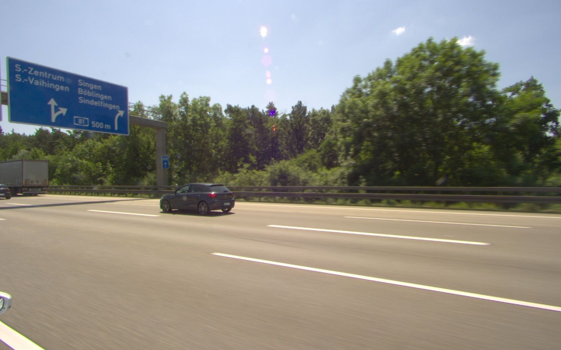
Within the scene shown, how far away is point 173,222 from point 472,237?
31.4 feet

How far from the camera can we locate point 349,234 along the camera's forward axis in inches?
335

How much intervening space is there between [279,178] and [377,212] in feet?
46.9

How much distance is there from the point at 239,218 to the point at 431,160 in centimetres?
1527

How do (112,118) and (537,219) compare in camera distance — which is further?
(112,118)

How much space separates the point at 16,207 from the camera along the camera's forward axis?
17.1m

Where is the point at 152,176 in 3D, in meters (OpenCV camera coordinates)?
(-16.45, 0.18, 38.46)

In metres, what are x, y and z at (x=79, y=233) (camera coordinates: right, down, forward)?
(-5.86, 1.64, 8.65)

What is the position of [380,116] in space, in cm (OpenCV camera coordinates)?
(731, -415, 2212)

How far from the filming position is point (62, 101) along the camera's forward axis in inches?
895

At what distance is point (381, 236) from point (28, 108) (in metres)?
24.9

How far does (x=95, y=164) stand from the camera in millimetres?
48249

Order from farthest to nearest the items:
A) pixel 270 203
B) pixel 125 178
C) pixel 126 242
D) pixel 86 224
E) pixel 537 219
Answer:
pixel 125 178, pixel 270 203, pixel 537 219, pixel 86 224, pixel 126 242

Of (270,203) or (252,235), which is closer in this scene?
(252,235)

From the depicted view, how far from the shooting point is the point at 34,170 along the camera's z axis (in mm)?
33212

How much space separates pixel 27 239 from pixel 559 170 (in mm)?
26204

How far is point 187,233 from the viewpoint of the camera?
869 cm

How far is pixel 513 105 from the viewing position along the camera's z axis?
22.2 m

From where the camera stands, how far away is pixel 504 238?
7.92 m

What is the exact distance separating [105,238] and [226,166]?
3028 centimetres

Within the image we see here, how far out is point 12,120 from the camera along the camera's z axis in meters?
20.1

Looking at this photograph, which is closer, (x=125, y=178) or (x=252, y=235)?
(x=252, y=235)

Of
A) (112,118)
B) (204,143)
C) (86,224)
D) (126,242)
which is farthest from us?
(204,143)
